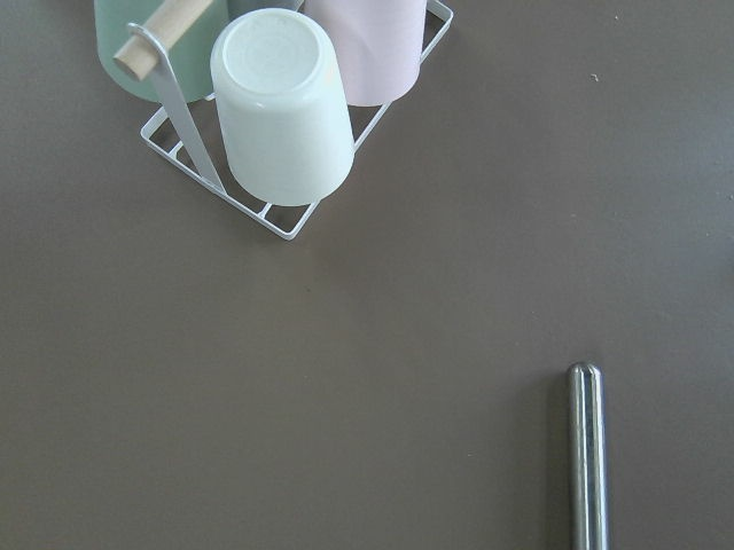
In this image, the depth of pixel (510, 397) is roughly 38.5 cm.
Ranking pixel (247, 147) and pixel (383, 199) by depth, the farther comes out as pixel (383, 199).
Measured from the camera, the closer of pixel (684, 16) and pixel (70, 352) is pixel (70, 352).
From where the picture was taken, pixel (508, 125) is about 42.7 cm away.
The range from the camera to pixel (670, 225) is 42.4 cm.
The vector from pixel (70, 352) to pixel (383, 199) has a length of 24.4 cm.
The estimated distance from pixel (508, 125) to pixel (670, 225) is 15.1 cm.
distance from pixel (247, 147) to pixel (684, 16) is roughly 42.3 cm
